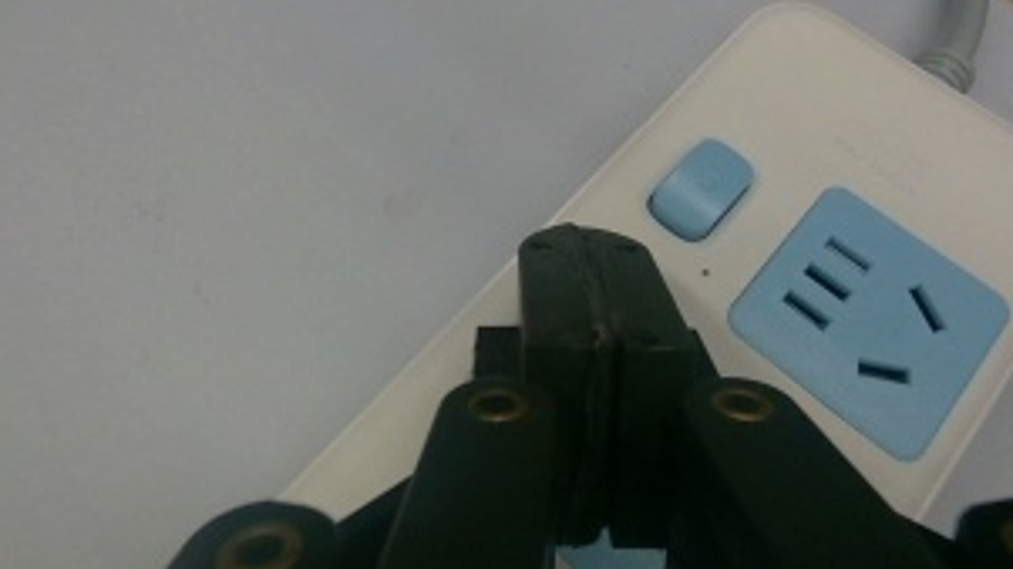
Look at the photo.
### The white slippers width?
I don't see any white slippers in this image.

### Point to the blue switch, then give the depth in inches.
(701, 186), 4.7 inches

